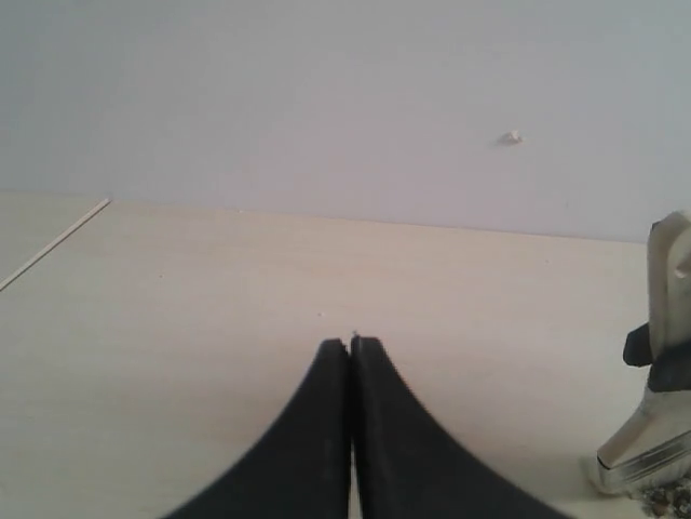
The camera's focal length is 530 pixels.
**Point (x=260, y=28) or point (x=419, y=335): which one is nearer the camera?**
Point (x=419, y=335) is the nearer one.

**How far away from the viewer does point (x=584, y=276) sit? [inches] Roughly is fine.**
It's roughly 24 in from the lens.

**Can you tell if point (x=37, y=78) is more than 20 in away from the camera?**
yes

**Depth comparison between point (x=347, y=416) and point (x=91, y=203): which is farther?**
Point (x=91, y=203).

